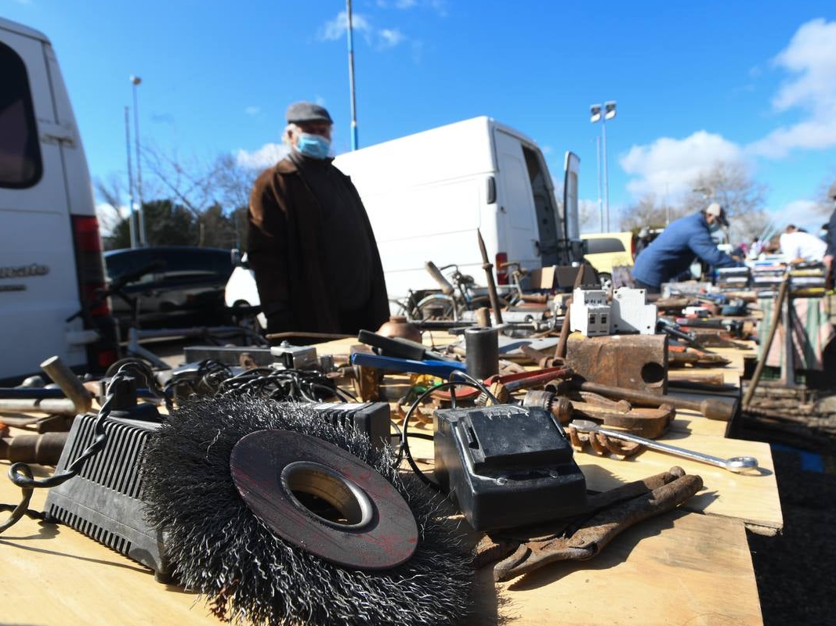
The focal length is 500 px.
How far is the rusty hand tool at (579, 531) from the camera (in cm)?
75.6
